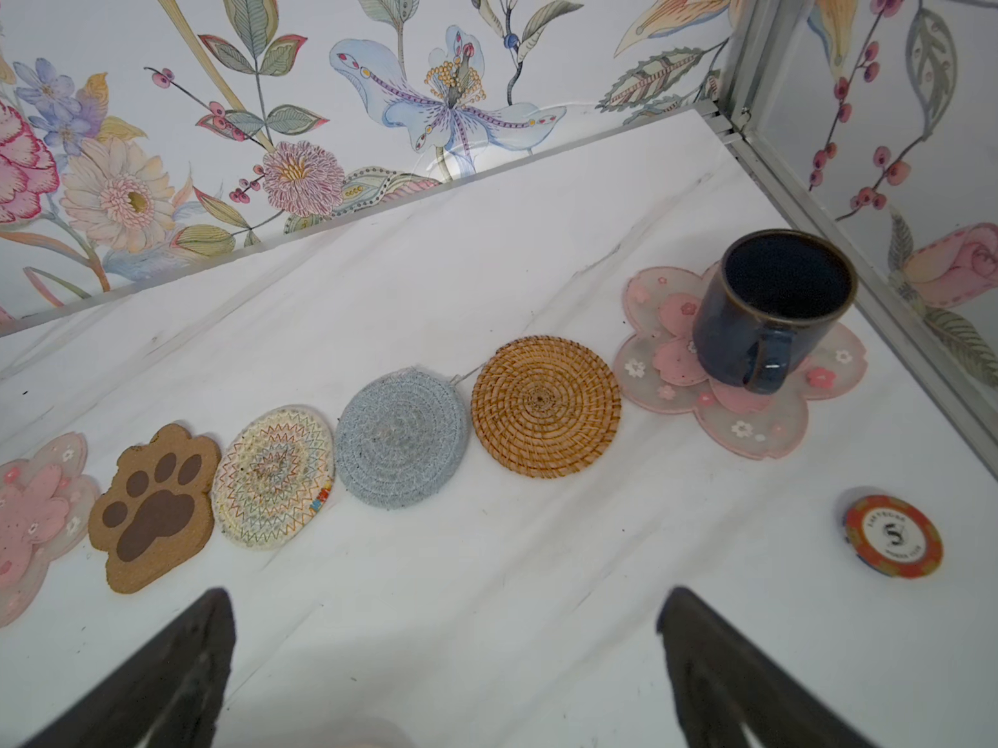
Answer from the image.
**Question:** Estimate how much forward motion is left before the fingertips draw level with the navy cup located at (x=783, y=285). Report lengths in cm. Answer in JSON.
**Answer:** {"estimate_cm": 19.5}

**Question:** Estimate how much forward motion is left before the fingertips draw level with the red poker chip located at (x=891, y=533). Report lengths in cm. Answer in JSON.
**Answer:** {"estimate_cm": 10.6}

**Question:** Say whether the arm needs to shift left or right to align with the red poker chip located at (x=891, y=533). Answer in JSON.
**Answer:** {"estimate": "right"}

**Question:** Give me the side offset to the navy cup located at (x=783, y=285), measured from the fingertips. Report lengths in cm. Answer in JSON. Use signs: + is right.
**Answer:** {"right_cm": 21.3}

